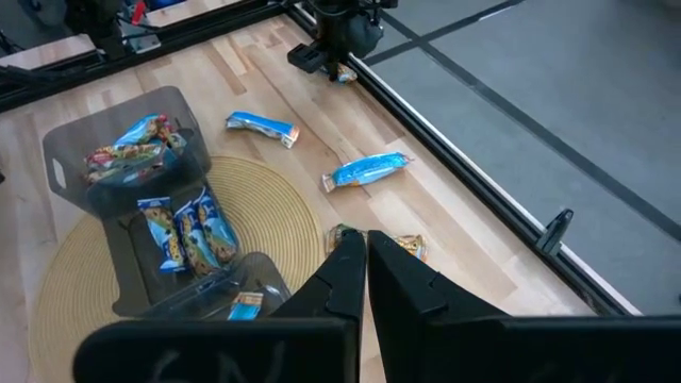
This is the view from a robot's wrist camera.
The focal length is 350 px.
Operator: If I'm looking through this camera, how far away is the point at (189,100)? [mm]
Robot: 636 mm.
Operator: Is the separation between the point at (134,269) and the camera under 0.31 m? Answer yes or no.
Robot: no
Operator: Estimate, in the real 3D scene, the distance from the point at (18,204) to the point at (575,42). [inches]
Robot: Just about 106.0 in.
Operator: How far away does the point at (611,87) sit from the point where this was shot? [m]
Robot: 1.876 m, roughly.
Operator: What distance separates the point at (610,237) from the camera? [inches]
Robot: It's 53.9 in away.
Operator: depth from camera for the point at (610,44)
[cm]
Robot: Looks like 209.7 cm.
